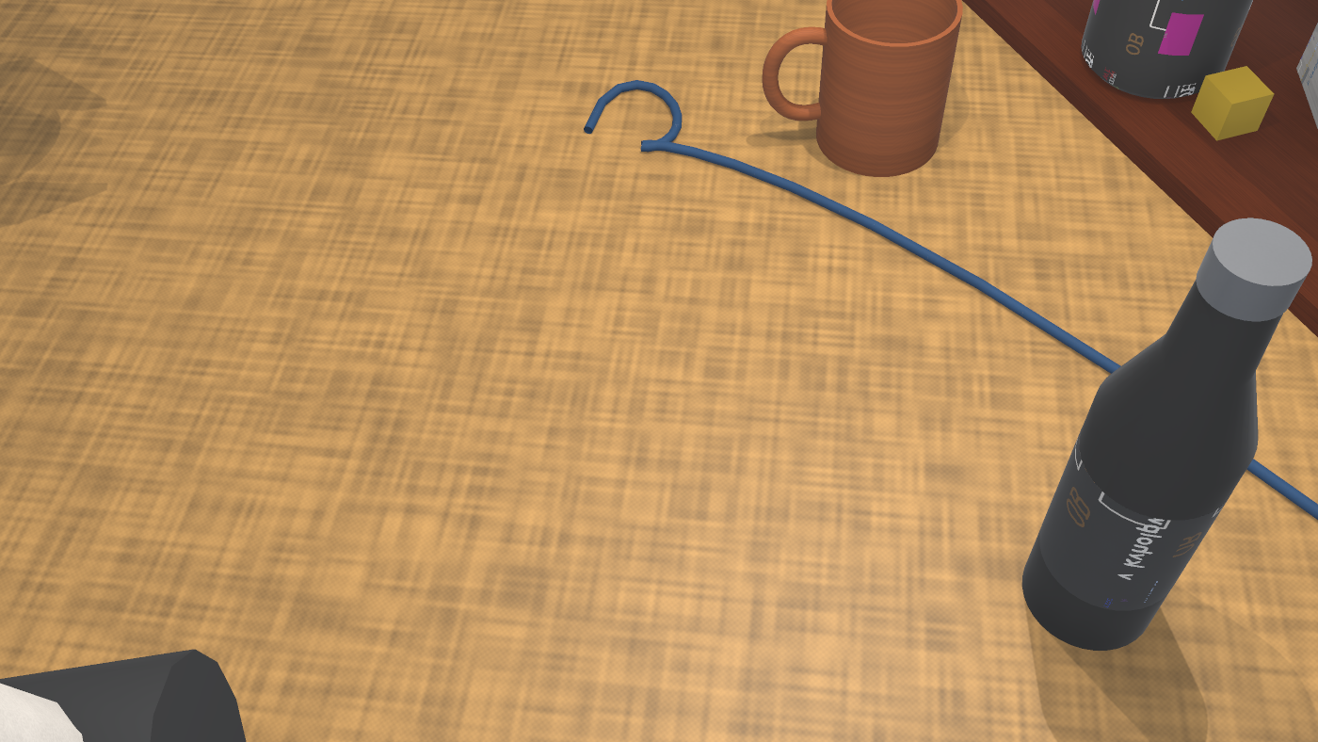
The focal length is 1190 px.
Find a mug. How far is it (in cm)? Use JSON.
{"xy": [875, 81], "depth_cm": 68.6}
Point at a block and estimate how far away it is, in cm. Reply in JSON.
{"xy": [1231, 103], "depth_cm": 70.5}
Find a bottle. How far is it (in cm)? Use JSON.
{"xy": [1164, 446], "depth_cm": 42.9}
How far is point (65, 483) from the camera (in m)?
0.624
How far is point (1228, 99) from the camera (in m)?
0.708
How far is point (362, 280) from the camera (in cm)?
70.5
